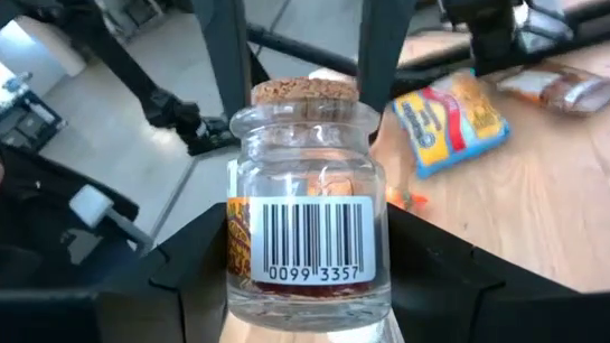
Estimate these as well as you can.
The picture puts the paper label at <311, 239> at a depth of 3.1 inches.
The true width of the jar at <310, 164> is 1.5 inches.
